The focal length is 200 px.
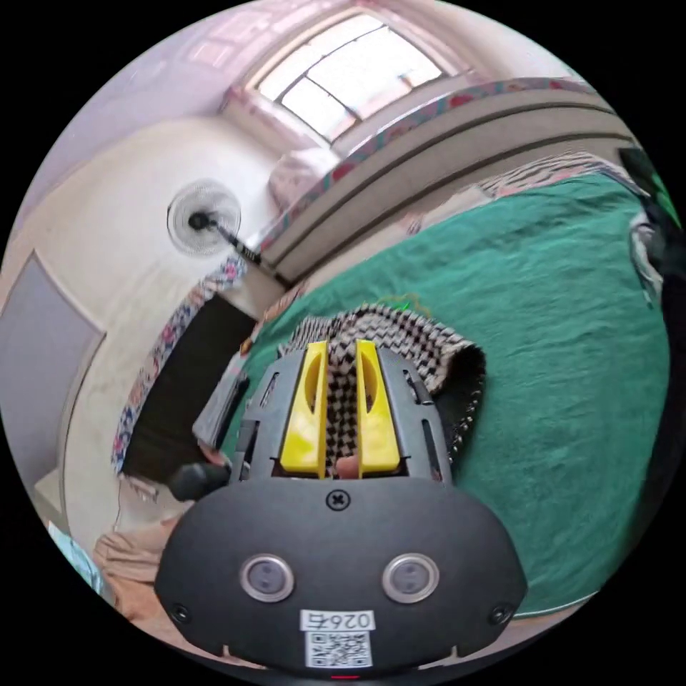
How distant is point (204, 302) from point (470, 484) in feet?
5.227

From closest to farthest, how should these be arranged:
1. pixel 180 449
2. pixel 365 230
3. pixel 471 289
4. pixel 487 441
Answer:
pixel 487 441, pixel 471 289, pixel 180 449, pixel 365 230

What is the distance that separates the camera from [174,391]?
98.0cm

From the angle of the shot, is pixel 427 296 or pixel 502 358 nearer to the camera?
pixel 502 358

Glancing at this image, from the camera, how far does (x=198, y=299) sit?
1176 mm

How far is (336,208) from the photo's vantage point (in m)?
1.145

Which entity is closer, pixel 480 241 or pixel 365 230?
pixel 480 241

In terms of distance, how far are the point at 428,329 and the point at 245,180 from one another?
270.3cm

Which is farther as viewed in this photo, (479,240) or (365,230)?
(365,230)

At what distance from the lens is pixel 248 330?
1430mm

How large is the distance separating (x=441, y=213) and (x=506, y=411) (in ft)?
2.035

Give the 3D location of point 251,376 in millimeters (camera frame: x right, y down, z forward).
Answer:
(-426, 132, 911)

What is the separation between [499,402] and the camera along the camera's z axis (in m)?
0.200

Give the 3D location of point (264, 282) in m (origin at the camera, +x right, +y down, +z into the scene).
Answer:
(-0.697, -0.617, 1.725)

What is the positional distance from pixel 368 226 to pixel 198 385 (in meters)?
1.549

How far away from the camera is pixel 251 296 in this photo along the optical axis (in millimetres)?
1559

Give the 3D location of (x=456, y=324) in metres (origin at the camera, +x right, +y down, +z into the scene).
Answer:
(0.195, -0.041, 0.301)

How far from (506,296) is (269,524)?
14.93 inches

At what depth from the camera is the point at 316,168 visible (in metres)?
1.589

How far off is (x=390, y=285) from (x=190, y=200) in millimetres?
1190

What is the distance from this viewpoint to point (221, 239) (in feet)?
3.411

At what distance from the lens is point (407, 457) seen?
61 millimetres

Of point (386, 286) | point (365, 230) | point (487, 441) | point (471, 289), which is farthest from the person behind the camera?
point (365, 230)
